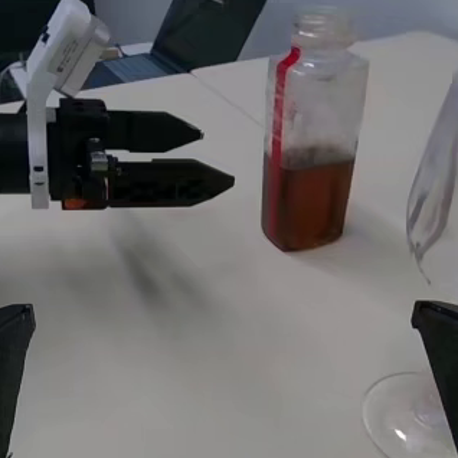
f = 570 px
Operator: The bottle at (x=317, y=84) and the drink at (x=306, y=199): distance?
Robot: 7.6 centimeters
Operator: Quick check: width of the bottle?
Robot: 5.8 centimeters
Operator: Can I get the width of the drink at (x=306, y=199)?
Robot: 5.7 centimeters
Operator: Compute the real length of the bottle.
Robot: 15.3 centimeters
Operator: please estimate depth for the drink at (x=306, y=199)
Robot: 37.2 centimeters
